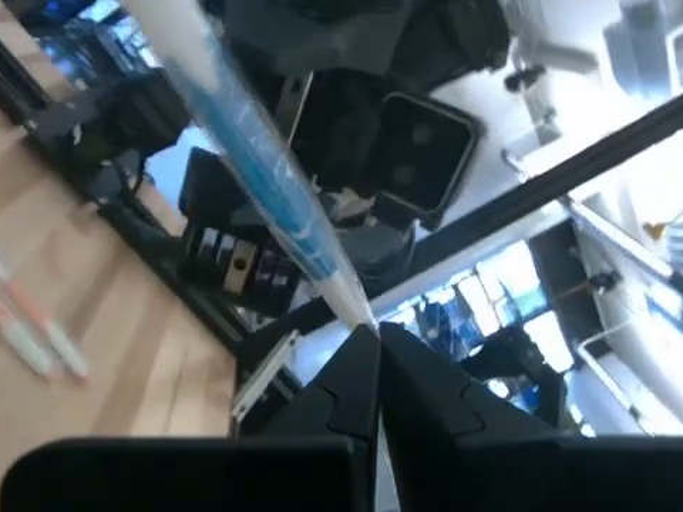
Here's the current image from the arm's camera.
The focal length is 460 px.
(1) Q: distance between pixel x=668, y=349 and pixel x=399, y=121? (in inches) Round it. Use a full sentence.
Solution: Taking depth into account, pixel x=668, y=349 and pixel x=399, y=121 are 193 inches apart.
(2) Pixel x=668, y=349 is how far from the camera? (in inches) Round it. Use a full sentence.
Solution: The camera is separated from pixel x=668, y=349 by 161 inches.
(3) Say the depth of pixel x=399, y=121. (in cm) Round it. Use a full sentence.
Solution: From where the picture was taken, pixel x=399, y=121 is about 21 centimetres away.
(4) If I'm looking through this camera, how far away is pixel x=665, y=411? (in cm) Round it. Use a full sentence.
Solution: From where the picture was taken, pixel x=665, y=411 is about 440 centimetres away.
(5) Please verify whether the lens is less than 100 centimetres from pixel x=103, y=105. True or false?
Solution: True.
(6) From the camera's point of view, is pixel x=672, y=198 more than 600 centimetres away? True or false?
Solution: False.
